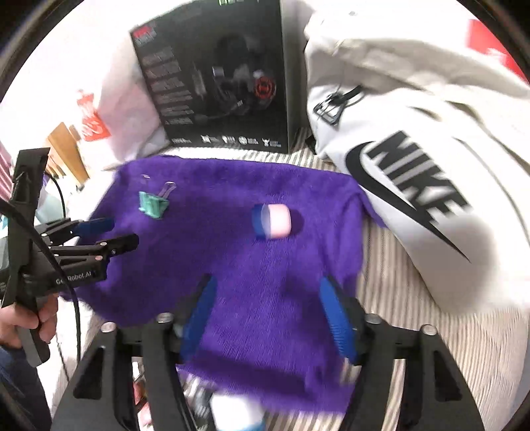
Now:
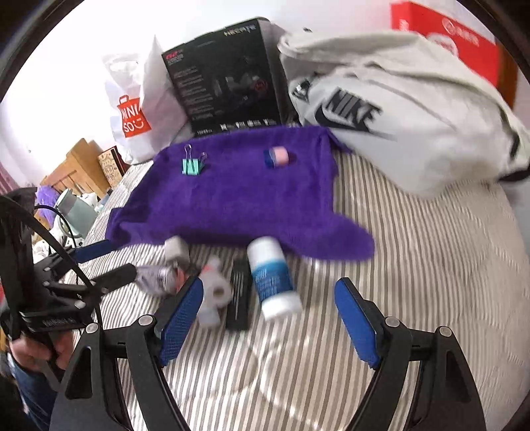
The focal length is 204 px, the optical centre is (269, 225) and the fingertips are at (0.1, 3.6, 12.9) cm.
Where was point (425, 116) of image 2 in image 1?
[520, 239]
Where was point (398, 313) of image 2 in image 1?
out of view
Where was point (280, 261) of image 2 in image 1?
[256, 427]
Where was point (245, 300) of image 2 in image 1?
out of view
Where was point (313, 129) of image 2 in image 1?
[339, 181]
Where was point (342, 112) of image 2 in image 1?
[396, 175]
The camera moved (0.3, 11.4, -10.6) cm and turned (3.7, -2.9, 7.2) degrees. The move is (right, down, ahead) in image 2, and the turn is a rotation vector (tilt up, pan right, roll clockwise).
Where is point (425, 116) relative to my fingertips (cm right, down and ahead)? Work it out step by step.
Same point in image 1: (520, 239)
Lens distortion: too large to triangulate
Depth ~ 14.9 cm
Right of the camera ~ 17.0 cm
Down from the camera ~ -11.8 cm
From the fingertips = (right, down, depth) - fingertips = (17.0, -11.8, 14.9) - (0.1, 3.6, 12.9) = (16.9, -15.4, 2.0) cm
Would closing now pinch that exact spot? no
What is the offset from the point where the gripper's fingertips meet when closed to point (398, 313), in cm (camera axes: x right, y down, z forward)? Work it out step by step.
Same point in image 1: out of view, so can't triangulate
Depth ~ 15.8 cm
Right of the camera ~ 12.8 cm
Down from the camera ~ 8.7 cm
From the fingertips = (right, down, depth) - fingertips = (12.8, 8.7, 15.8) - (0.1, 3.6, 12.9) = (12.7, 5.1, 2.9) cm
Would closing now pinch that exact spot? no
